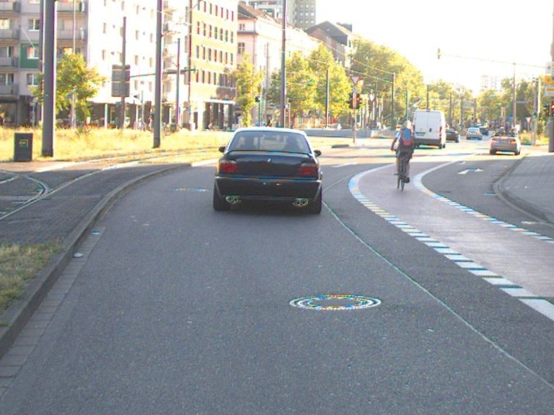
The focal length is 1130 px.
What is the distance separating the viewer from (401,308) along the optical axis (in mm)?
9075

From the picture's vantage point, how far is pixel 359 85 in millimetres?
79209

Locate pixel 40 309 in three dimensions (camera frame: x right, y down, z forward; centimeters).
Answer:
(-185, 75, 922)

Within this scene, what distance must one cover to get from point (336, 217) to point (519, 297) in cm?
854

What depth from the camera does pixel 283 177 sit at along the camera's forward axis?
18.2m

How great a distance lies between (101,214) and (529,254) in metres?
6.45

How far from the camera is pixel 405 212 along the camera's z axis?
1949cm

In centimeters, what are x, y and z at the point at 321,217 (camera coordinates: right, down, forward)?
(72, 15, 1808)

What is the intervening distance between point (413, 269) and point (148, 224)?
5.58m

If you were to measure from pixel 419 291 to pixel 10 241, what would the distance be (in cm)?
515

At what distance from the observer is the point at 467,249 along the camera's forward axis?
13.3m

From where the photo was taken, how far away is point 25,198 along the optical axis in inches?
812

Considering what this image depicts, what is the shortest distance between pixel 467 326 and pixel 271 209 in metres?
11.2

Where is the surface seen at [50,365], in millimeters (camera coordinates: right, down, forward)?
(-1378, 919, 7219)

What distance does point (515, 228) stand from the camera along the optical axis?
670 inches

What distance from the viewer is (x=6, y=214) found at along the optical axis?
17857mm

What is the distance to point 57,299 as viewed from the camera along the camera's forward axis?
378 inches

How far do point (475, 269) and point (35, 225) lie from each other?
6.18 metres
